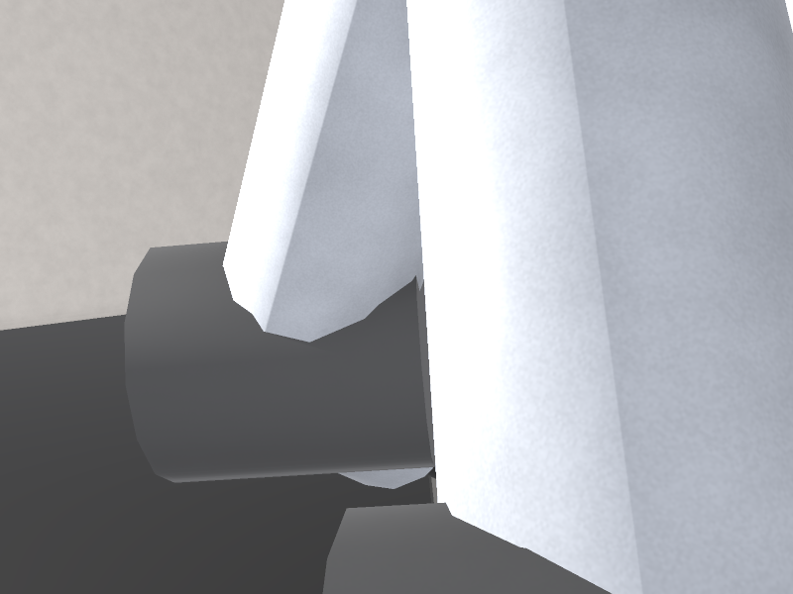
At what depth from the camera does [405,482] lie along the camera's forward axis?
362 mm

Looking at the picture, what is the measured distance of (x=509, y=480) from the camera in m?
0.120

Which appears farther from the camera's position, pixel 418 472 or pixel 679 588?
pixel 418 472

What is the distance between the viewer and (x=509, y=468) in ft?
0.396

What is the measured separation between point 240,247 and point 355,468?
0.096 m

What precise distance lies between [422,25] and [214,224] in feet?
13.211

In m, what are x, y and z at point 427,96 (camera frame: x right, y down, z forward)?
(0.006, -0.037, 0.155)

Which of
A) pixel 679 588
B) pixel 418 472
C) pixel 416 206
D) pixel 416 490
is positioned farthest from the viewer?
pixel 416 490

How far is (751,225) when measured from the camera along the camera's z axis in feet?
0.400

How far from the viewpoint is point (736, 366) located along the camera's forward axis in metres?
0.113

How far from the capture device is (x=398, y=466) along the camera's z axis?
0.319 meters

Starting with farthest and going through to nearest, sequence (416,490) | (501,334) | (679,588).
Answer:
(416,490), (501,334), (679,588)

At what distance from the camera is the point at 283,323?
28.6 centimetres

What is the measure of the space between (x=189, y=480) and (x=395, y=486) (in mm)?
89

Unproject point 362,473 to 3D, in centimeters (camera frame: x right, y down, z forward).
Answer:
(-1.4, 7.4, 34.9)

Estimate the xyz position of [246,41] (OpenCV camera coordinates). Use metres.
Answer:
(-0.755, -1.288, 4.206)

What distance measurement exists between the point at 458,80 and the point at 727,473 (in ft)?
0.256

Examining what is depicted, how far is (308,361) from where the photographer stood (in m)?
0.286

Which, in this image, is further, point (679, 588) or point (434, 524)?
point (434, 524)

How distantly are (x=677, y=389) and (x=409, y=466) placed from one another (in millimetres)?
216

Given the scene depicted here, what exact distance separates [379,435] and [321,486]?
1.809ft

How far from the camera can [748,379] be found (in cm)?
11.3

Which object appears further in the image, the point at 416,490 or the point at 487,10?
the point at 416,490
